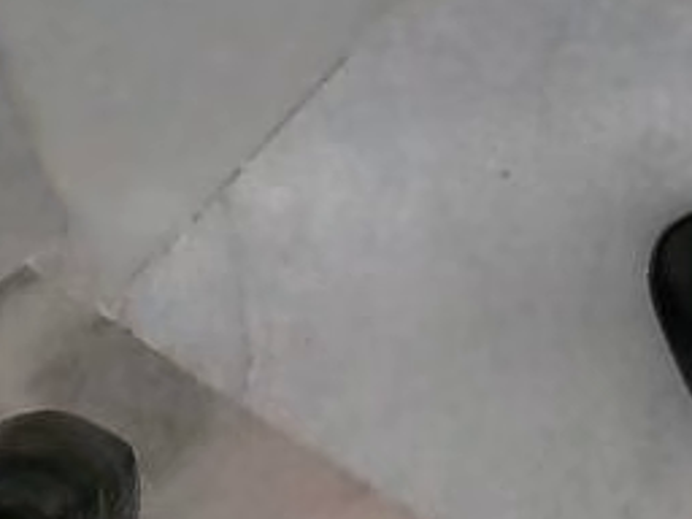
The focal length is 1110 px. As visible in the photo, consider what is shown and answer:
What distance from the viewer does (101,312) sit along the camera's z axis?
26.52 inches

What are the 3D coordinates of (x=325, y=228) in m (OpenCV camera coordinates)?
(-0.011, -0.016, 0.635)

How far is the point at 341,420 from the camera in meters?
0.64

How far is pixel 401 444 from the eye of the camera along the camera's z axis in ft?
2.08

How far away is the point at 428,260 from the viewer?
62.2 cm

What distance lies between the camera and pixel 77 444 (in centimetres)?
9.1

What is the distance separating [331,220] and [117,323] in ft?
0.49

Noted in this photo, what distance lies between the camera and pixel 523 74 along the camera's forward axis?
605mm

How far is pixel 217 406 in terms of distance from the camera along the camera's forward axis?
0.66 meters

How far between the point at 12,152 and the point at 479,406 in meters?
0.32

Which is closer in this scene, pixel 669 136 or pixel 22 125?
pixel 669 136

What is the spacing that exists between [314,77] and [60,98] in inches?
6.14

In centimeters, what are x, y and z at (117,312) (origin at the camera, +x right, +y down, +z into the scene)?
(-13.8, 3.4, 67.0)

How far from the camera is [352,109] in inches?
24.69

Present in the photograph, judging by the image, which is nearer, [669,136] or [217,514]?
[669,136]

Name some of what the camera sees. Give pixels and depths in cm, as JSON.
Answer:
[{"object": "marble floor", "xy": [398, 160], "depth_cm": 62.3}]

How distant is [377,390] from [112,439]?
54.1 centimetres
